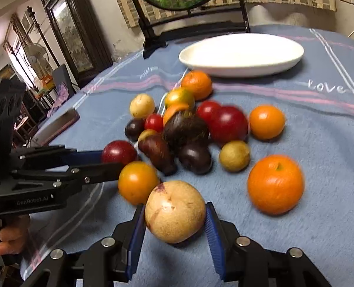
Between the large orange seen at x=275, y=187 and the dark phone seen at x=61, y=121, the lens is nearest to the large orange.
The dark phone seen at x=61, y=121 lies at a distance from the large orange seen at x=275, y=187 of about forty-six centimetres.
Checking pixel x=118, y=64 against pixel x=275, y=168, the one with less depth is pixel x=275, y=168.
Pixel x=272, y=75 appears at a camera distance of twenty-five centimetres.
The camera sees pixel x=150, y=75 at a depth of thirty-seven centimetres.
